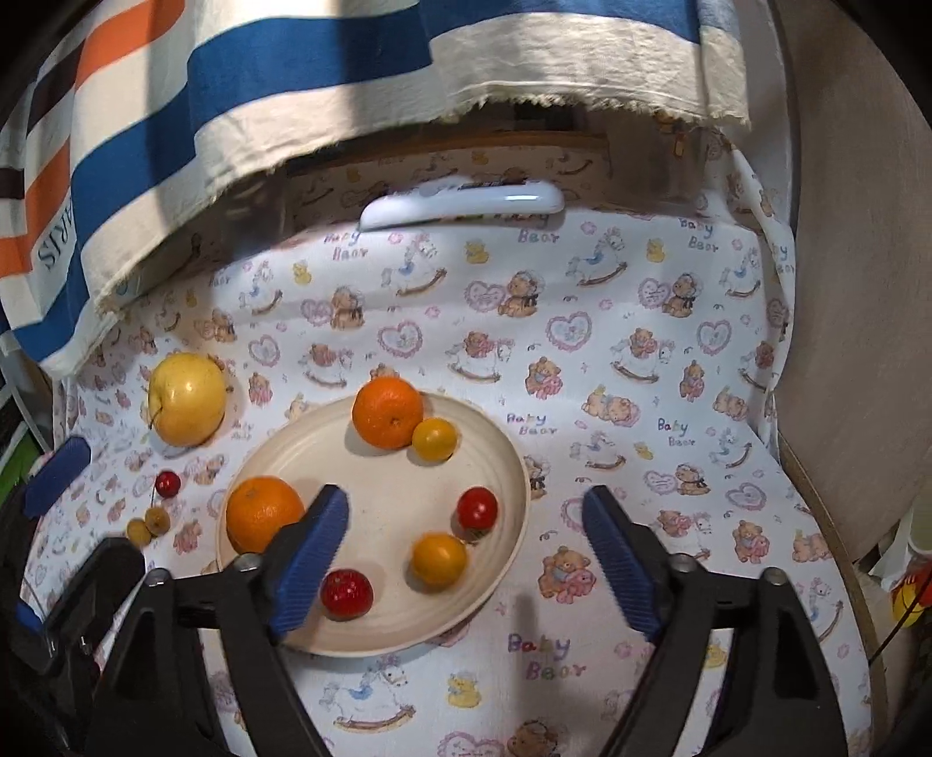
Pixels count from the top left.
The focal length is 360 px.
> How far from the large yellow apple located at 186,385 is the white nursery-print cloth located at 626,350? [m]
0.378 m
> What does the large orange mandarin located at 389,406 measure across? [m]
0.045 m
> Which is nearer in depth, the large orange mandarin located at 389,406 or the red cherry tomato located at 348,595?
the red cherry tomato
